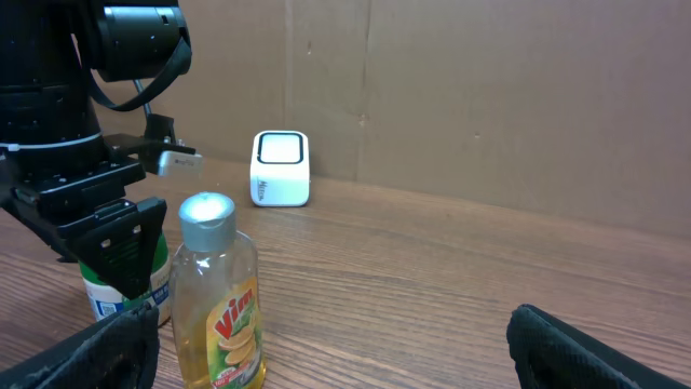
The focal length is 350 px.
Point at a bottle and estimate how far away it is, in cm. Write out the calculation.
Pixel: (217, 318)
Endpoints: (172, 294), (257, 287)
Apparent size = √((257 − 172)² + (294 − 287)²) = 85 px
Actual size ≈ 5.2 cm
Depth = focal length × actual size / apparent size = 350 × 5.2 / 85 = 21.4 cm
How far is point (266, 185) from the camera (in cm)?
53.0
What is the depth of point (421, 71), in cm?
55.4
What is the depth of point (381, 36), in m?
0.551
